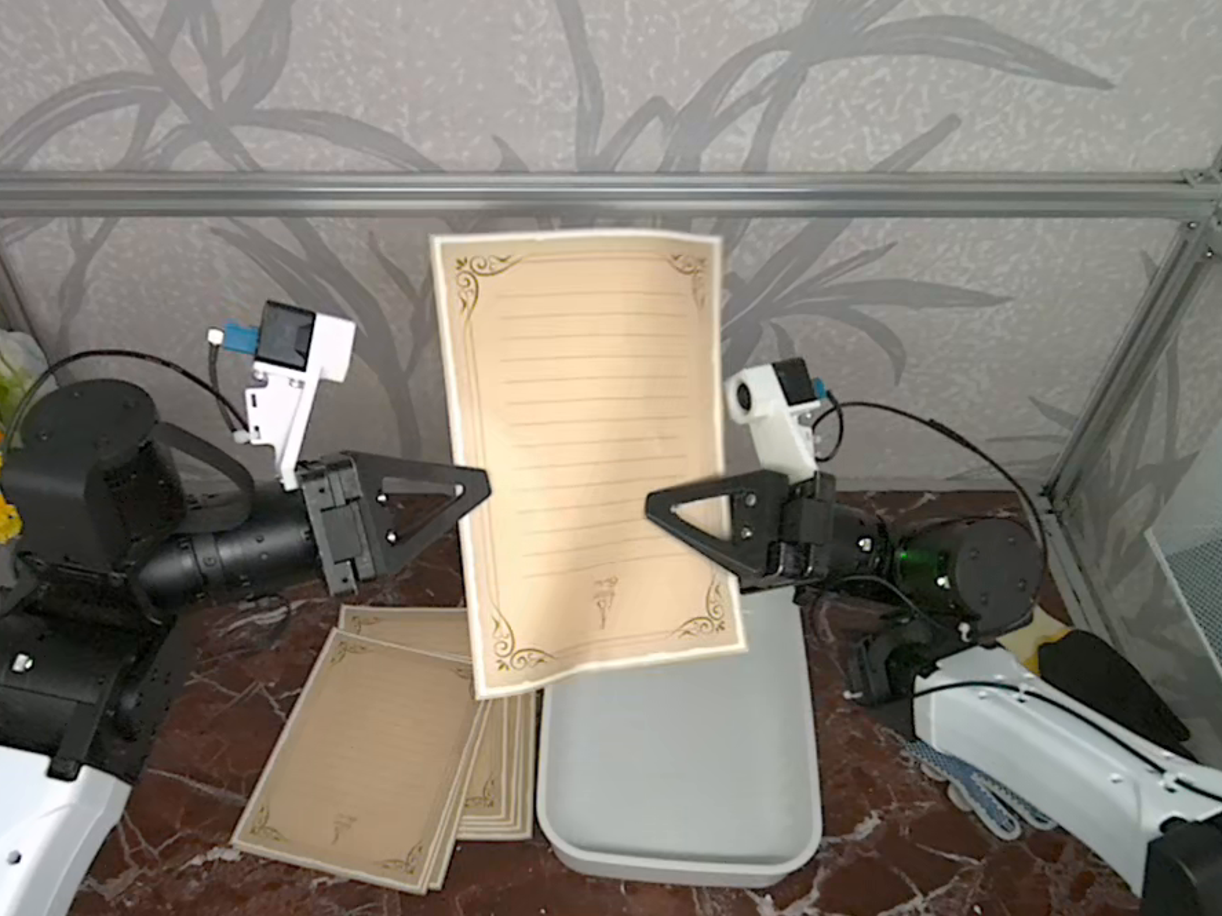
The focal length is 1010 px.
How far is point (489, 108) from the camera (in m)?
0.920
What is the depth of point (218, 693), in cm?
105.2
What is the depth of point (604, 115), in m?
0.928
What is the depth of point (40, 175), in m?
0.958
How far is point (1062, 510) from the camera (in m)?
1.267
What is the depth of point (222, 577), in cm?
50.0
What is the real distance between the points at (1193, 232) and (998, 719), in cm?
68.3
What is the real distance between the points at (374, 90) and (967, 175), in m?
0.566
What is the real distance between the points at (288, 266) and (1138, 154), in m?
0.829
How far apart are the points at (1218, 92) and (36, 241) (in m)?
1.118
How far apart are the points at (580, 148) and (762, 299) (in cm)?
26.2
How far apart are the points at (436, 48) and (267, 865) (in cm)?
74.0
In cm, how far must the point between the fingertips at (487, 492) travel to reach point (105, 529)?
19.7
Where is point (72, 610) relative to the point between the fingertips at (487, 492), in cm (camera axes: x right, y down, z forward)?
-19.2, 6.2, -7.3
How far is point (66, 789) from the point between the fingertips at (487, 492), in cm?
25.1
